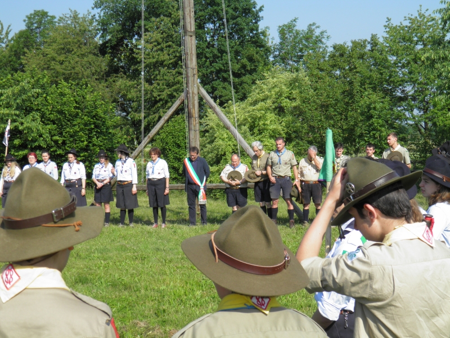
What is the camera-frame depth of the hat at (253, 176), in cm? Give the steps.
Opposite edges: (244, 176), (261, 176)
Actual span across the line of sight ≈ 34.4 cm
Span in the image = 261 - 244 = 17 px
Focal length ≈ 800 px
Depth = focal length · actual span / span in the image = 800 · 34.4 / 17 = 1618.8 cm
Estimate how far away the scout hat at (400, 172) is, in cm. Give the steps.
Opposite edges: (380, 158), (413, 198)
Actual span across the line of sight ≈ 24.6 cm
Span in the image = √((413 - 380)² + (198 - 158)²) = 52 px
Depth = focal length · actual span / span in the image = 800 · 24.6 / 52 = 378.5 cm
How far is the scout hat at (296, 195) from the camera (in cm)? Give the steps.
Opposite edges: (291, 189), (303, 203)
Actual span across the line of sight ≈ 37.3 cm
Span in the image = √((303 - 291)² + (203 - 189)²) = 18 px
Depth = focal length · actual span / span in the image = 800 · 37.3 / 18 = 1657.8 cm
